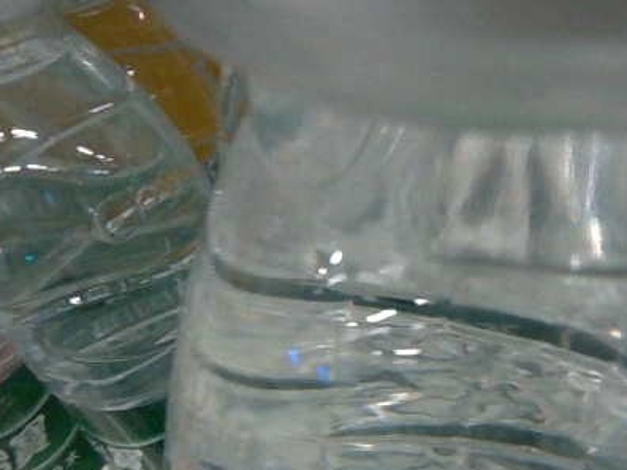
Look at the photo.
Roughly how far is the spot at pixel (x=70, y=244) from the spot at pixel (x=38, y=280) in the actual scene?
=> 1.2 centimeters
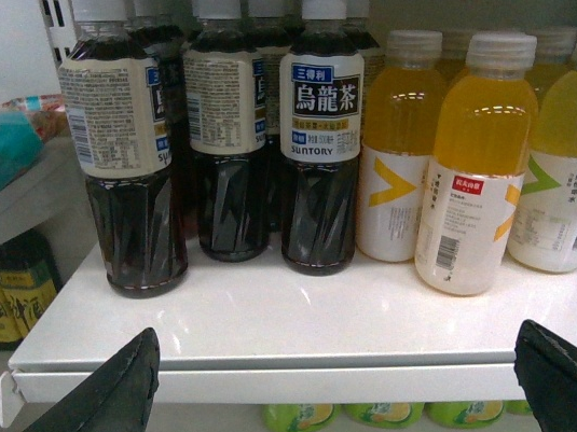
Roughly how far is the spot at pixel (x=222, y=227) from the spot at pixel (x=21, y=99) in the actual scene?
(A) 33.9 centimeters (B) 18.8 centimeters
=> A
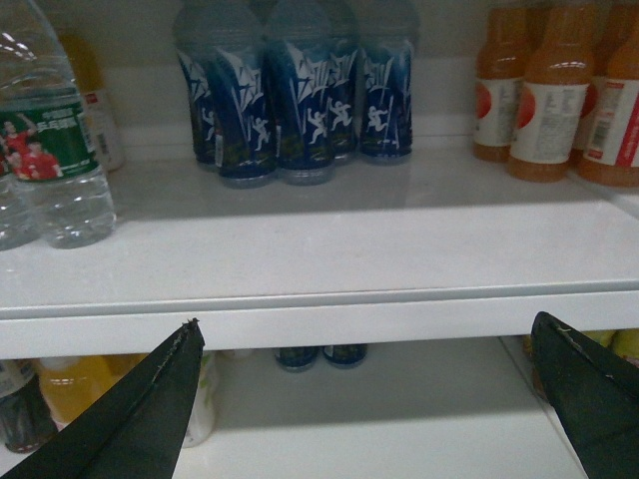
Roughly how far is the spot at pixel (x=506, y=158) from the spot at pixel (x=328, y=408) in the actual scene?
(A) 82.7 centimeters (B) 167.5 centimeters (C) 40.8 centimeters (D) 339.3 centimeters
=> C
